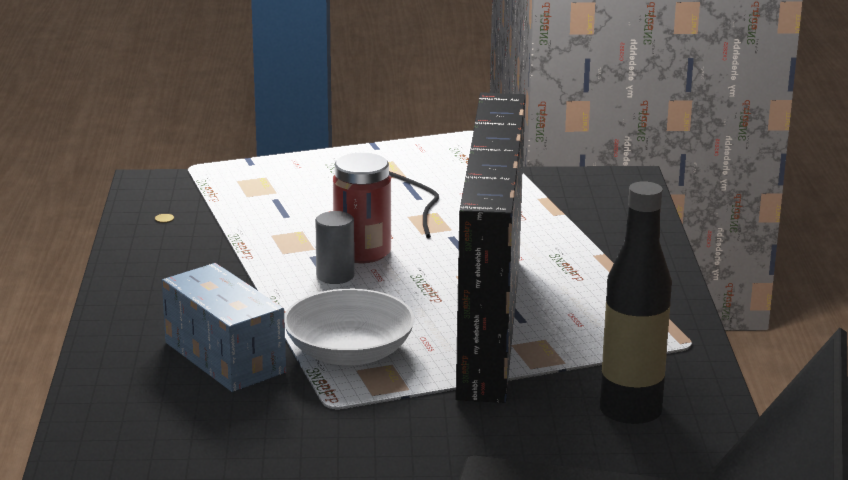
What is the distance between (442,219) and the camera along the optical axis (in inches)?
82.43

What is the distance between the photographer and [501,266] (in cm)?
165.0

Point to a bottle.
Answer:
(637, 315)

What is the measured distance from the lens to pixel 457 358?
66.79 inches

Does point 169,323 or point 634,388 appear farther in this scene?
point 169,323

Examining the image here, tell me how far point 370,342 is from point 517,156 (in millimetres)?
246

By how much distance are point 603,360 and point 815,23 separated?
3325mm

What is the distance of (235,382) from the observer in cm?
173.1

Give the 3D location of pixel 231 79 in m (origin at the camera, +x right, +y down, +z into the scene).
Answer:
(-0.474, -0.395, 4.380)

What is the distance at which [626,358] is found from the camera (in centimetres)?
165.8

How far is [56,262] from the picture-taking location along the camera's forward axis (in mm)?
3452

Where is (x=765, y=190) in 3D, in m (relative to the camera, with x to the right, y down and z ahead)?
(0.595, -0.086, 3.100)

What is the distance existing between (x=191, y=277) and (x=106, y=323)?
12.7 cm

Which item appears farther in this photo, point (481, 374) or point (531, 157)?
point (531, 157)

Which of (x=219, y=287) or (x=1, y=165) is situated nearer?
(x=219, y=287)

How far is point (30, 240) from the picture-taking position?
3.54 m

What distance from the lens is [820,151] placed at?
3.99m

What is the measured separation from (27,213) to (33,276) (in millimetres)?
296

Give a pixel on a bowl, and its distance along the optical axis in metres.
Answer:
(349, 325), 1.839 metres
